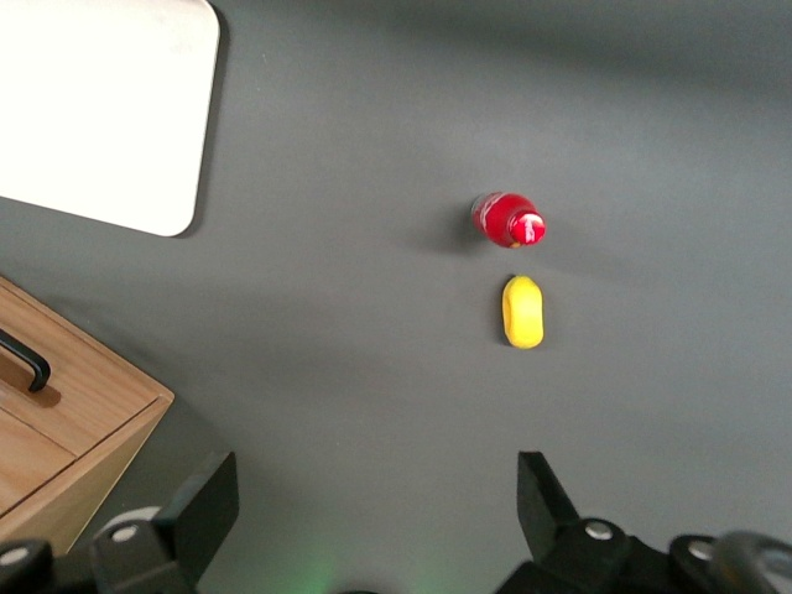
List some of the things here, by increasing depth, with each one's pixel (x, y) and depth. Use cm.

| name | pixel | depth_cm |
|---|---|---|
| red bottle | [507, 219] | 39.5 |
| wooden drawer cabinet | [64, 444] | 44.8 |
| white rectangular board | [104, 104] | 52.6 |
| yellow block | [521, 297] | 52.9 |

